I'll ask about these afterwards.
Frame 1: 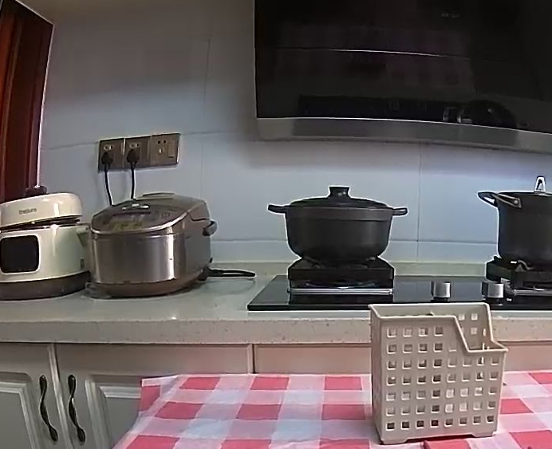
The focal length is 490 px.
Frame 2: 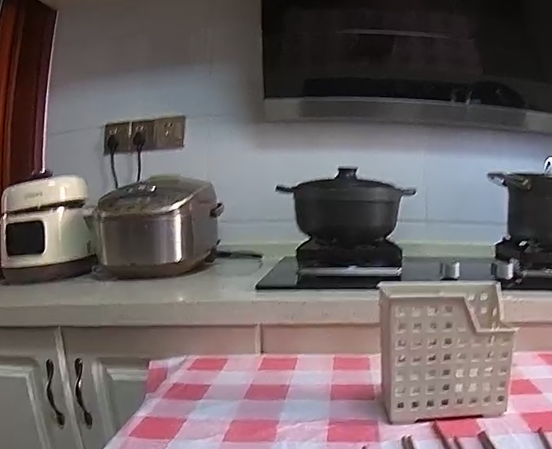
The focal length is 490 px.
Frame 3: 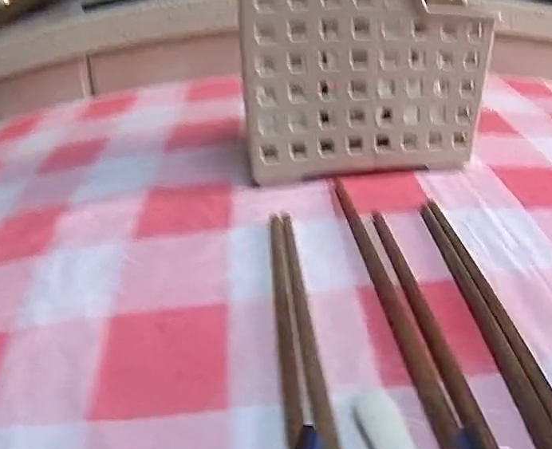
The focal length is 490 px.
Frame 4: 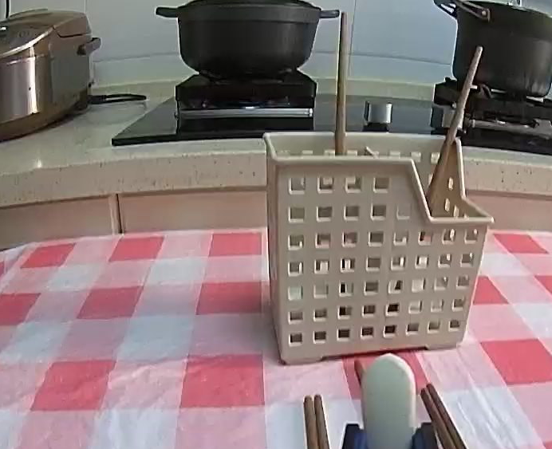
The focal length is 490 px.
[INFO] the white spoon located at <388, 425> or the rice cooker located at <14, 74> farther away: rice cooker
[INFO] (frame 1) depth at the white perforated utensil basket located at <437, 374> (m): 0.49
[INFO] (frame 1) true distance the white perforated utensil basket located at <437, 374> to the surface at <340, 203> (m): 0.56
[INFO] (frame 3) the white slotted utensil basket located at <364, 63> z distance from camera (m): 0.26
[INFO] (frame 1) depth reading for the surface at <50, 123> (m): 1.46
